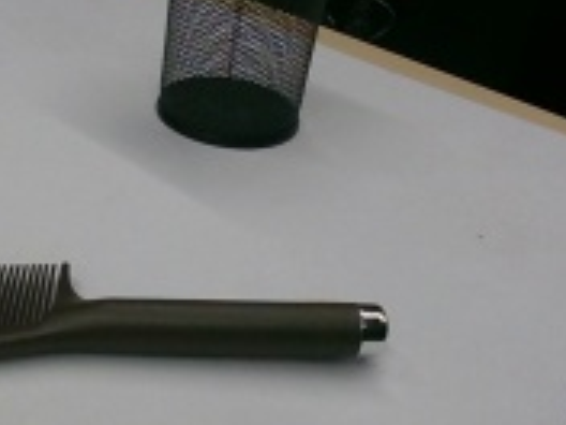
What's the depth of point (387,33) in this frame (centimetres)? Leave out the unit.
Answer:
222.6
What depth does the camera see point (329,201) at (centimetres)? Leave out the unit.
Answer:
35.0
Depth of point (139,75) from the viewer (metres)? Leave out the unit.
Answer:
0.441
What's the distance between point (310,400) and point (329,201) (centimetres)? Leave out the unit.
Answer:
13.3
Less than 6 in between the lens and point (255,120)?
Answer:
No.
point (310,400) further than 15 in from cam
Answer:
No.
